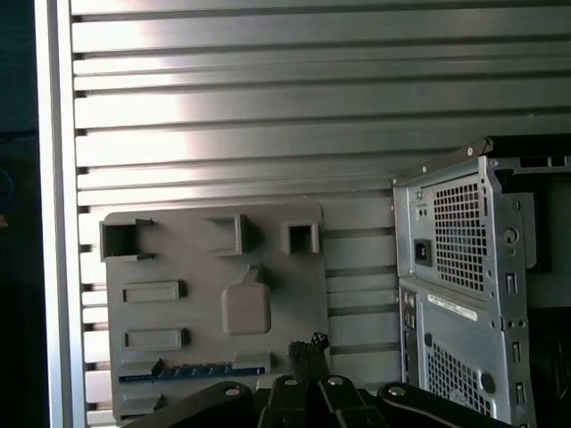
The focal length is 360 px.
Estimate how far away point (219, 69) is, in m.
0.365
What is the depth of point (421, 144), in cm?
36.8
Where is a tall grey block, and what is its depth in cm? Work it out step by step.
Location: (245, 308)
Edge pixels: (221, 302), (269, 299)
Span in the image = sqrt((269 - 221)^2 + (302 - 299)^2) = 48 px
Real span: about 2.9 cm
Distance from the camera = focal length * real span / span in the image = 360 * 2.9 / 48 = 21.8 cm
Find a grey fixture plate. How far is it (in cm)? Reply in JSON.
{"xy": [303, 277], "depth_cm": 35.4}
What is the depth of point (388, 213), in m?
0.365
